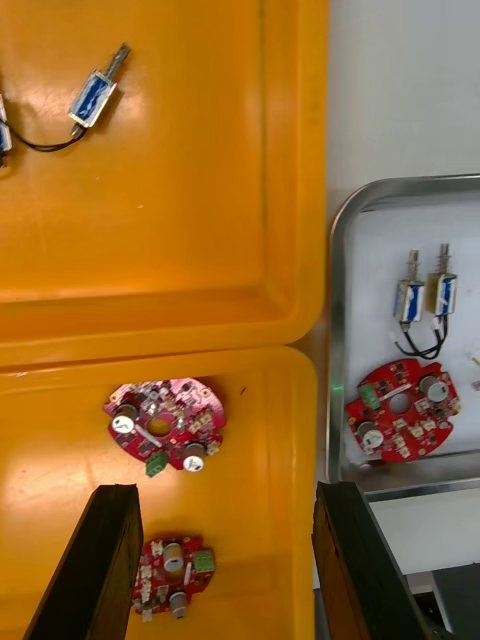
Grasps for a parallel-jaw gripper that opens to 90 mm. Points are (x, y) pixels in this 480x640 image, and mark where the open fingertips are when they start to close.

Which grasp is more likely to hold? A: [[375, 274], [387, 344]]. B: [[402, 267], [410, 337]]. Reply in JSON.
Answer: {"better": "B", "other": "slips"}

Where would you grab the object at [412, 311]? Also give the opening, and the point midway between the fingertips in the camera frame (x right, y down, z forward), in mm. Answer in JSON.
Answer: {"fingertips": [[403, 267], [409, 337]], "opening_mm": 58, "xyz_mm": [136, -5, 304]}

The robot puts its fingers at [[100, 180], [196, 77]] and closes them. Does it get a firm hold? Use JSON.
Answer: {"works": false, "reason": "misses"}

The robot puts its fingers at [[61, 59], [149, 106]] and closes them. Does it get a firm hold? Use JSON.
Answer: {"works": true}

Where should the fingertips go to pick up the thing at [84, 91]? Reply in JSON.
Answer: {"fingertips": [[79, 67], [131, 108]]}

